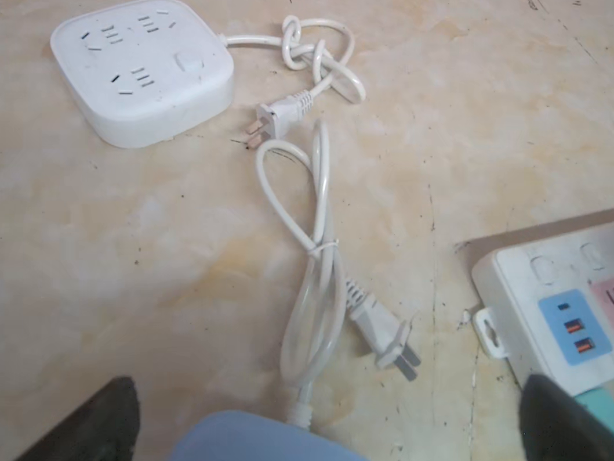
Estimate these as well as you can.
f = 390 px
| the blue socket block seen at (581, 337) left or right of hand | right |
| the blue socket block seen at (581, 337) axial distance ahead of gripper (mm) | 96 |
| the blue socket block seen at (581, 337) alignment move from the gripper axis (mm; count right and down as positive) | (143, 86) |
